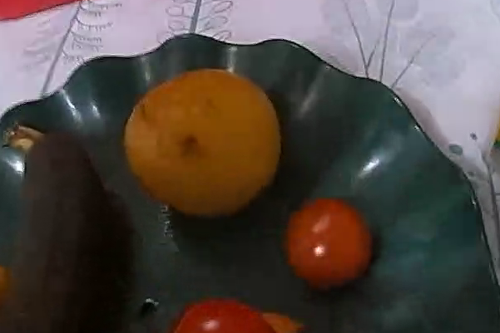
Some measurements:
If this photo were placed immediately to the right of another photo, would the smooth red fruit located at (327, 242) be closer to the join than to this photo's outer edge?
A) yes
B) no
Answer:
B
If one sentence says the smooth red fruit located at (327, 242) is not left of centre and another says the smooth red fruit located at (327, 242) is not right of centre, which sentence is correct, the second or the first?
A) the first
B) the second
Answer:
A
